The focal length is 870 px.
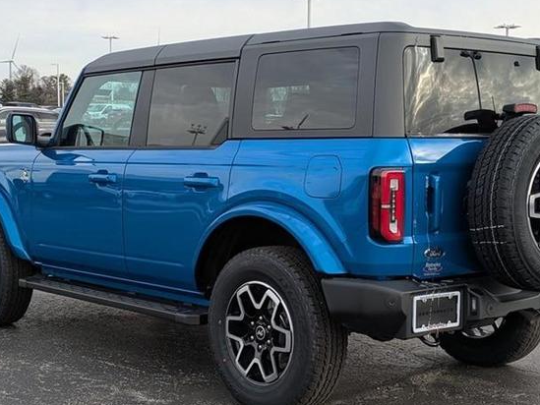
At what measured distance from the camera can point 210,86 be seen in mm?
5144

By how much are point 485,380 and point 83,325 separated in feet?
10.2

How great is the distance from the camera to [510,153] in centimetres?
414

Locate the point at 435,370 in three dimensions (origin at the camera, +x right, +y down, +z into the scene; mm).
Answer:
(1040, 1055, 5473)

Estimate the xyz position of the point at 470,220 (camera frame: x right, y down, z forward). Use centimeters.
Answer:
(98, 9, 423)

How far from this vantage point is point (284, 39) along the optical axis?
4783 mm

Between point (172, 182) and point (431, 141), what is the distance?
1.58m

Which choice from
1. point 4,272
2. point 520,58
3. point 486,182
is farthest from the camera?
point 4,272

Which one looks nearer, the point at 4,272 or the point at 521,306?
the point at 521,306

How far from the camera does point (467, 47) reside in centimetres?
463

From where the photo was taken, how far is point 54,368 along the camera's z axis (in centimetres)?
552

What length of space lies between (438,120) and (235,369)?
1699 mm

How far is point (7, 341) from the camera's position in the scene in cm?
620

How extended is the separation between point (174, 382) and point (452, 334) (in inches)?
71.5

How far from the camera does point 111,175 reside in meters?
5.50

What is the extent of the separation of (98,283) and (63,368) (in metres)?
0.63

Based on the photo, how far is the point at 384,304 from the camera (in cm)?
407

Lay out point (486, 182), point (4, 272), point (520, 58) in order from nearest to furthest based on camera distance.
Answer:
point (486, 182)
point (520, 58)
point (4, 272)

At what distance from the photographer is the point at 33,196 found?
6154mm

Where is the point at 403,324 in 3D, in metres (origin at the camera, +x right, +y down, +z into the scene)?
(0.62, 0.57, 4.07)

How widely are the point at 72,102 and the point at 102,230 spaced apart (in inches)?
43.2

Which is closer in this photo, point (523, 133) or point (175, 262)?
point (523, 133)

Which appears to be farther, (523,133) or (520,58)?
(520,58)
